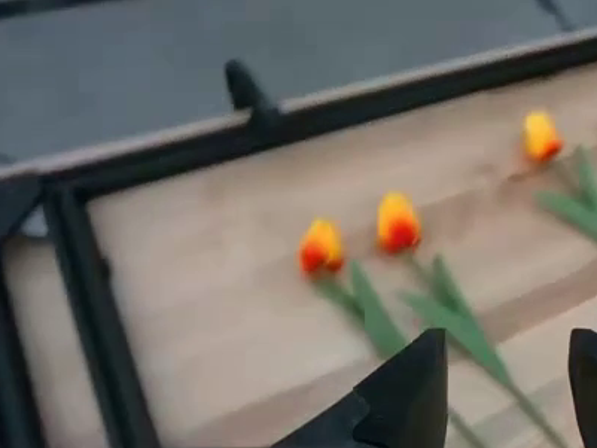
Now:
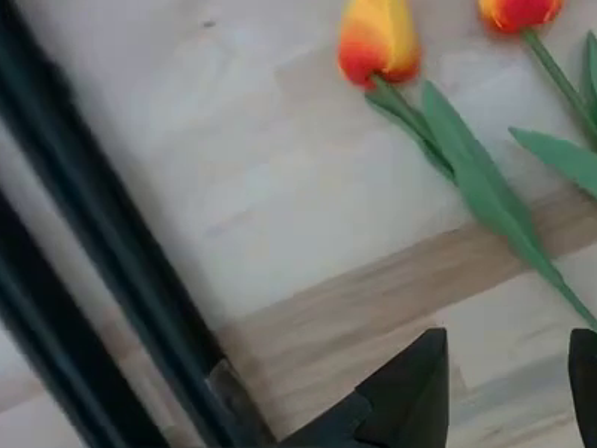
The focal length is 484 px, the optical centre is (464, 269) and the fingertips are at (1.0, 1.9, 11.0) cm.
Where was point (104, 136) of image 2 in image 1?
[125, 302]
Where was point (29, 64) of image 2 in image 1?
[94, 259]
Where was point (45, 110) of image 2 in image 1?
[97, 280]
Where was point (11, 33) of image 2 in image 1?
[90, 240]
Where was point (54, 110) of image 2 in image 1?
[100, 283]
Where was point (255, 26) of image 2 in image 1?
[246, 244]
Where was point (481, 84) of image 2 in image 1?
[379, 277]
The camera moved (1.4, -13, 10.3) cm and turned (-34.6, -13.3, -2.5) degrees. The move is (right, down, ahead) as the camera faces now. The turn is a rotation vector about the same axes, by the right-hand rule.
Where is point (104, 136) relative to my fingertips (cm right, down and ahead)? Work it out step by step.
In image 1: (125, 302)
Lens distortion: small
Without the rotation = (125, 302) rotated by (34.6, 13.3, 2.5) degrees = (241, -16)
Parallax in y = -16 - 136 = -152 px
Pixels from centre = -16 - 269 = -285 px
Depth = (focal length * move down - pixels from centre * move ahead) / parallax = (484 * (-13) - (-285) * 10.3) / (-152) = (-6292 - (-2935.5)) / (-152) = -3356.5 / (-152) = 22.1 cm
Right of the camera: about -16.7 cm
Down from the camera: about -6.1 cm
Offset = (right, down, depth) - fingertips = (-16.7, -6.1, 22.1) - (1.0, 1.9, 11.0) = (-17.7, -8.0, 11.1) cm
If I closed now, would that point be between the fingertips? no
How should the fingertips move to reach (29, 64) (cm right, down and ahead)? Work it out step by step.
In image 1: (94, 259)
Lens distortion: small
Without the rotation = (94, 259) rotated by (34.6, 13.3, 2.5) degrees = (199, -69)
Parallax in x = 199 - 29 = 170 px
Pixels from centre = 199 - 464 = -265 px
Depth = (focal length * move right - pixels from centre * move ahead) / parallax = (484 * 1.4 - (-265) * 10.3) / 170 = (677.6 - (-2729.5)) / 170 = 3407.1 / 170 = 20.0 cm
Right of the camera: about -18.2 cm
Down from the camera: about -8.6 cm
Offset = (right, down, depth) - fingertips = (-18.2, -8.6, 20.0) - (1.0, 1.9, 11.0) = (-19.2, -10.5, 9.0) cm
If I closed now, would that point be between the fingertips? no
